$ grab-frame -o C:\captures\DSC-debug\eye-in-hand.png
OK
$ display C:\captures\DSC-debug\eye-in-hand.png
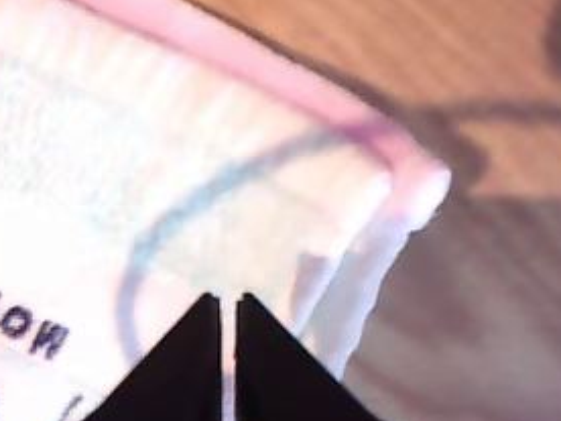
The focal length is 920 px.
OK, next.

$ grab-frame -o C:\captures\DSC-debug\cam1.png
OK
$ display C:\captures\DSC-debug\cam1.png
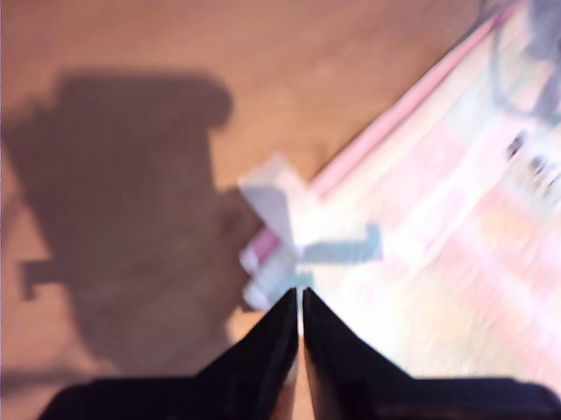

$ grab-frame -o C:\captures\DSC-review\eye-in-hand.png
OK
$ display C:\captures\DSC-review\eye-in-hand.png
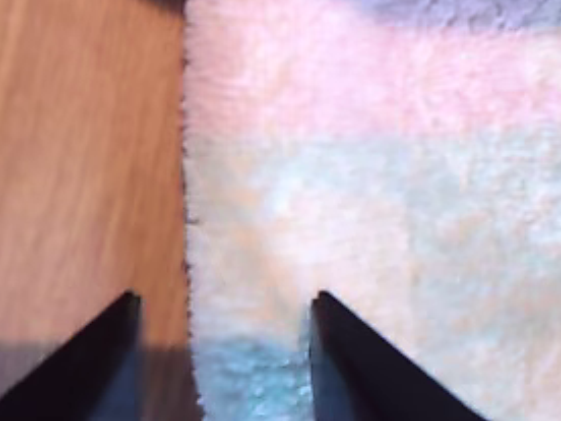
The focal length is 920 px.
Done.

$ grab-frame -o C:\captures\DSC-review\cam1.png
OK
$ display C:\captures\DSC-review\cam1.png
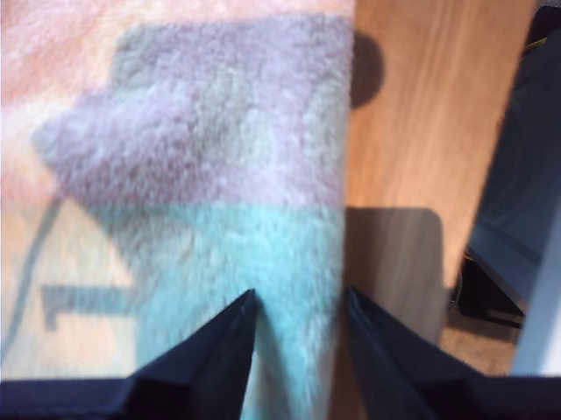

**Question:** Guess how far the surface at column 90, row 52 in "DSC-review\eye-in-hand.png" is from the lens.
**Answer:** roughly 0.153 m

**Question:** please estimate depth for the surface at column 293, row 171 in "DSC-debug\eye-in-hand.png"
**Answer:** roughly 0.166 m

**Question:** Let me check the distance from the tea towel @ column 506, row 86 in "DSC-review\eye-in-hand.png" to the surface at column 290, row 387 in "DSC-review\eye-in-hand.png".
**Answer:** roughly 0.065 m

